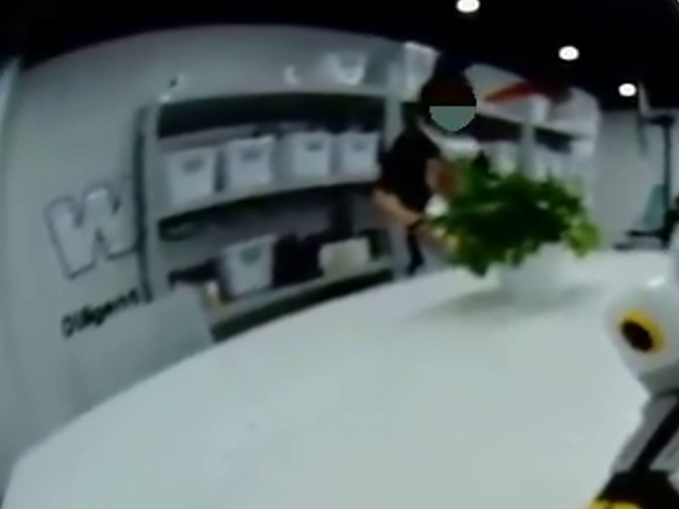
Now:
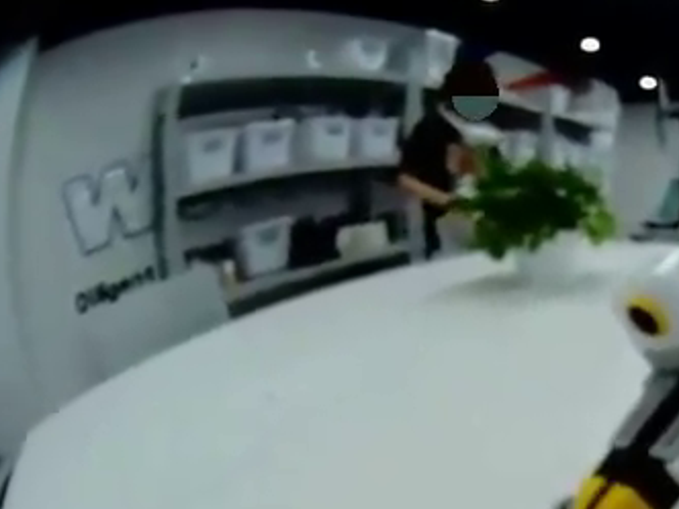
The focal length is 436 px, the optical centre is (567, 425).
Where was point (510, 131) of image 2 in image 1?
[489, 143]
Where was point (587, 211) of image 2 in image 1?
[570, 223]
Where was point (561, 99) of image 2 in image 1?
[540, 108]
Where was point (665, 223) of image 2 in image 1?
[648, 231]
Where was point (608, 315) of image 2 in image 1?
[598, 332]
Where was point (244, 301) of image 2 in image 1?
[228, 323]
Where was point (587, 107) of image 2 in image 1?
[567, 116]
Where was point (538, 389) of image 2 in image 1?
[525, 414]
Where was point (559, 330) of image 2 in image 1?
[545, 348]
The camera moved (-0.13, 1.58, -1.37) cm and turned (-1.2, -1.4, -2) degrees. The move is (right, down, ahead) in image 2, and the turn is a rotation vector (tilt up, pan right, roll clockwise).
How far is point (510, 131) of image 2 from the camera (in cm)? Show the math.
In image 1: (489, 143)
Lens distortion: too large to triangulate
Depth by eye ≈ 284.6 cm
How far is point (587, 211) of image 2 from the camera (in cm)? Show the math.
In image 1: (570, 223)
Lens distortion: too large to triangulate
Depth by eye ≈ 81.3 cm
